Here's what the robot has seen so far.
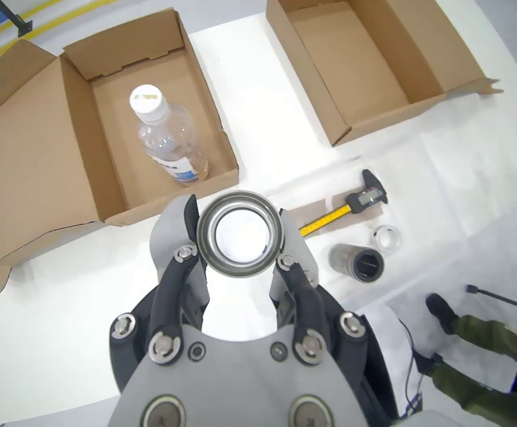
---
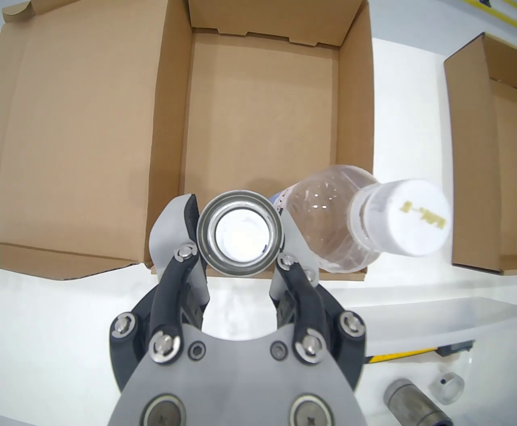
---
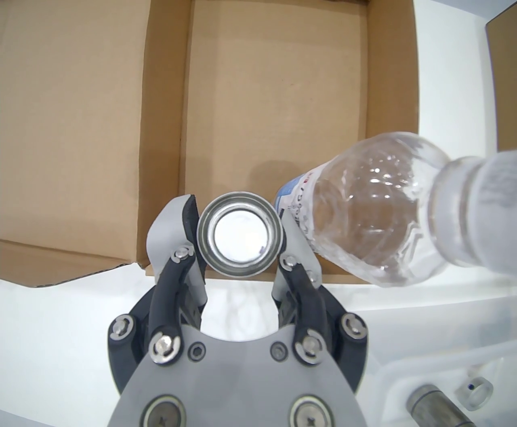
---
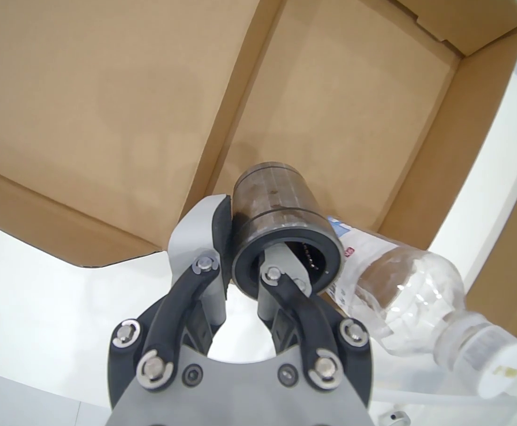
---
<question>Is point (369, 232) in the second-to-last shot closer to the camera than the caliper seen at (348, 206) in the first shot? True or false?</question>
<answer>true</answer>
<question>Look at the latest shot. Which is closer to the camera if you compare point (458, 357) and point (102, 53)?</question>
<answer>point (458, 357)</answer>
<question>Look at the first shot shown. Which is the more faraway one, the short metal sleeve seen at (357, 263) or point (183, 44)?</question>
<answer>point (183, 44)</answer>
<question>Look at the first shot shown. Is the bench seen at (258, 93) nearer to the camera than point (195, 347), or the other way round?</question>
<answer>point (195, 347)</answer>
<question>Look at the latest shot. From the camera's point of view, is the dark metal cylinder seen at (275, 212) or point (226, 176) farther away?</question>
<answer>point (226, 176)</answer>
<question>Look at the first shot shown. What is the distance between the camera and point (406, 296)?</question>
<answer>about 105.1 cm</answer>
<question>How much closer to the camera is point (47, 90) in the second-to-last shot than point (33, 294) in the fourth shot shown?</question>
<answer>6.5 cm</answer>
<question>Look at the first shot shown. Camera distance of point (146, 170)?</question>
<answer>about 34.4 cm</answer>
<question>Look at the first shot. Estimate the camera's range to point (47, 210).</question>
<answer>about 28.2 cm</answer>
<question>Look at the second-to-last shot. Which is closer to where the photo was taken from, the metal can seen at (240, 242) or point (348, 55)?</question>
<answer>the metal can seen at (240, 242)</answer>
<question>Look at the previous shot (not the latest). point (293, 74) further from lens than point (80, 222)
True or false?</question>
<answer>true</answer>
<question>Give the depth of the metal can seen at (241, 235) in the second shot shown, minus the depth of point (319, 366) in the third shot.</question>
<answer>4.6 cm</answer>
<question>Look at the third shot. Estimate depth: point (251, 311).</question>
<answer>about 21.8 cm</answer>
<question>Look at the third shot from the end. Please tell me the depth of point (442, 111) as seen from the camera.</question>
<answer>about 26.6 cm</answer>
